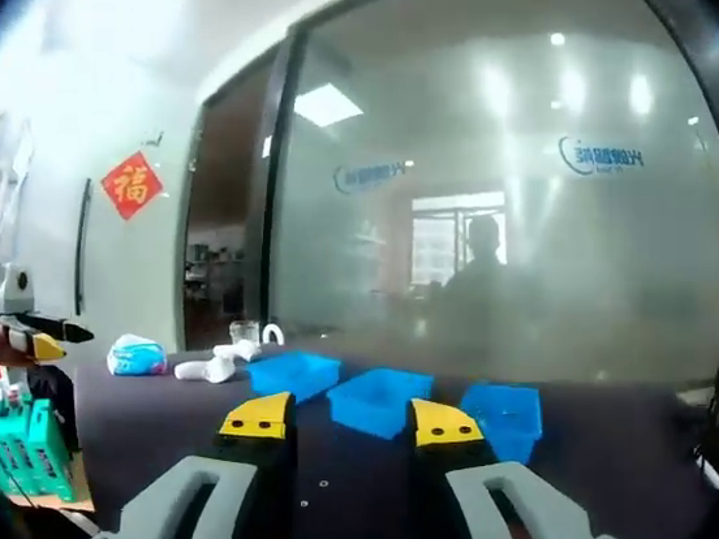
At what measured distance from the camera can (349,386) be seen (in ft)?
1.418

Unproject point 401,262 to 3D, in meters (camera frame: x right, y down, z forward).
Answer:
(0.109, -0.018, 0.707)

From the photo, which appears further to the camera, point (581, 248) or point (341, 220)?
point (341, 220)

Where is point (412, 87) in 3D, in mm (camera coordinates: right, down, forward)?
(159, -547, 691)

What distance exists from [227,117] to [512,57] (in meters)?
1.550

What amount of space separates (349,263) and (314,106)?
2.088 ft

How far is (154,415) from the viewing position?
29.3 centimetres

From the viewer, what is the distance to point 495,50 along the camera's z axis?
0.537 m

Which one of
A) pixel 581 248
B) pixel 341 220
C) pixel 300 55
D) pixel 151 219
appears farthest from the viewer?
pixel 151 219

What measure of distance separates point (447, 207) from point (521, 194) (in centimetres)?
18.8

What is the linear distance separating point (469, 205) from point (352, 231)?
1.119 ft

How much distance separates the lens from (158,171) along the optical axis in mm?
1342

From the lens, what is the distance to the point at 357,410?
36.2 centimetres

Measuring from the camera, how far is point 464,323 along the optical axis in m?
0.611

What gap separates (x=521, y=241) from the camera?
54.0 centimetres

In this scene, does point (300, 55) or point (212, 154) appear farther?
point (212, 154)

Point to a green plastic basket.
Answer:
(16, 455)

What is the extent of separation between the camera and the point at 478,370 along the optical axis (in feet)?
1.913
